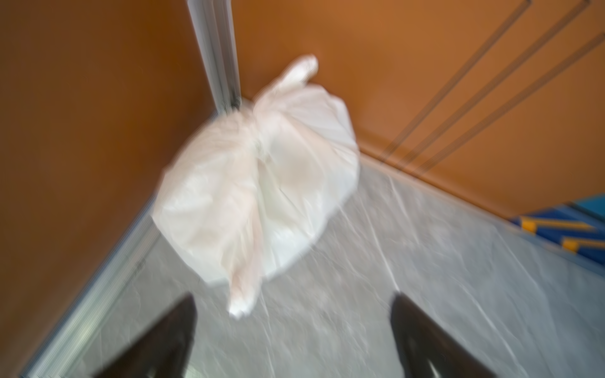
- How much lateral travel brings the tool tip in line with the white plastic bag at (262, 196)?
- Maybe 0.040 m left.
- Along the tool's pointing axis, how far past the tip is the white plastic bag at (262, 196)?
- 0.155 m more.
